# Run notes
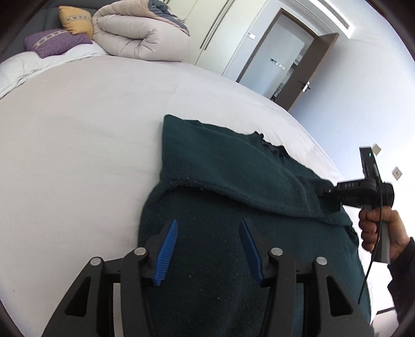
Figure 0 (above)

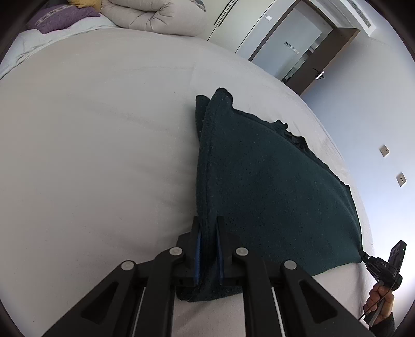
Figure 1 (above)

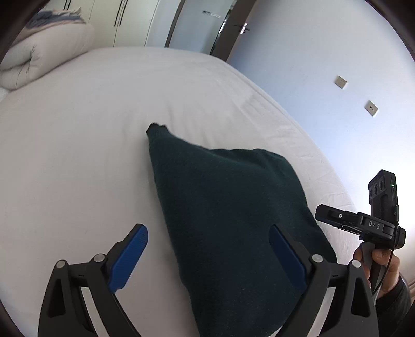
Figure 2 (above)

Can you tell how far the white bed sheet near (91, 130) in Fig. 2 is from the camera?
226 millimeters
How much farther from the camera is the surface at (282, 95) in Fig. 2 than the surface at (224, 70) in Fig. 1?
861 millimeters
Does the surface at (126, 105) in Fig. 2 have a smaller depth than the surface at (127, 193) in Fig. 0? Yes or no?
No
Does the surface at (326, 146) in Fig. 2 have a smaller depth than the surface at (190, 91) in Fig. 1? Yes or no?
No
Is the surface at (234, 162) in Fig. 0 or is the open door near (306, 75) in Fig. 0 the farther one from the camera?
The open door near (306, 75) in Fig. 0
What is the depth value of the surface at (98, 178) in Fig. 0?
139 millimeters
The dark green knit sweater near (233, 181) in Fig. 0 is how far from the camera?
200 millimeters
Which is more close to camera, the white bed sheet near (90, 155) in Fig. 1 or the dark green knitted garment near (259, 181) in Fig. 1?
The white bed sheet
